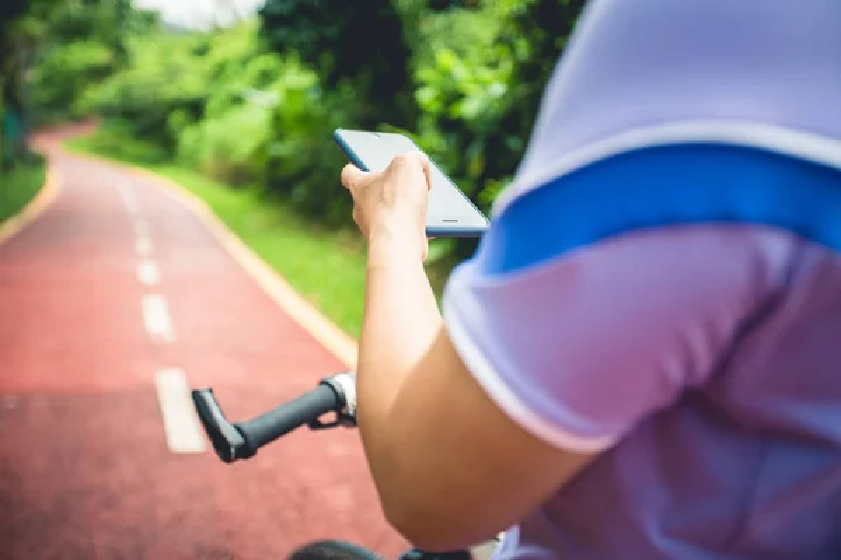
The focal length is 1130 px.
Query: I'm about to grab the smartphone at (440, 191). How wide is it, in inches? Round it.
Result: 2 in, roughly.
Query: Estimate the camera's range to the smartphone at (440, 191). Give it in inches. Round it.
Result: Around 35 in.
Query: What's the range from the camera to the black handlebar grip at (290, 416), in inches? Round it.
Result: Estimated at 41 in.
